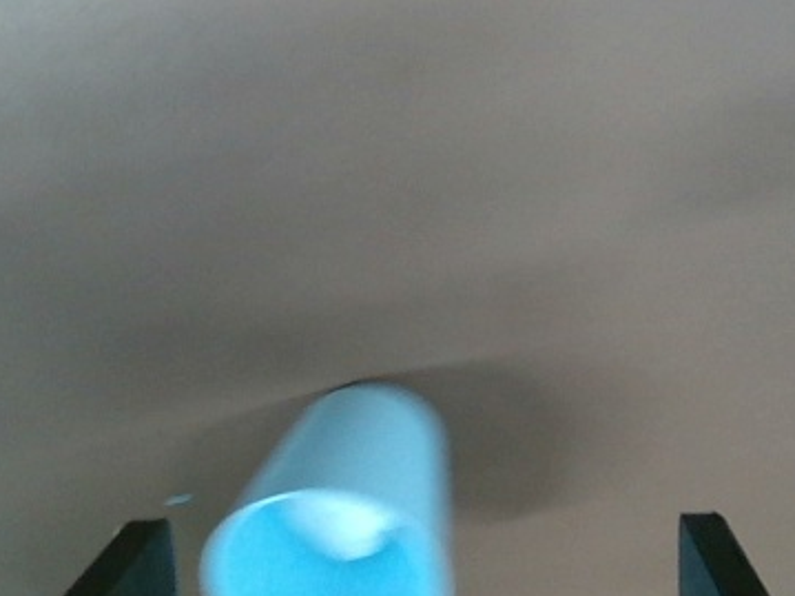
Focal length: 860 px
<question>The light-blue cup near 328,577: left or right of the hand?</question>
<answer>left</answer>
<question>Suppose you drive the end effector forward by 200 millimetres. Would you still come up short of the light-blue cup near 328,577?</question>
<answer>no</answer>
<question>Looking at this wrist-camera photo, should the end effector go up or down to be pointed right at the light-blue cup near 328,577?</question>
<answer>down</answer>
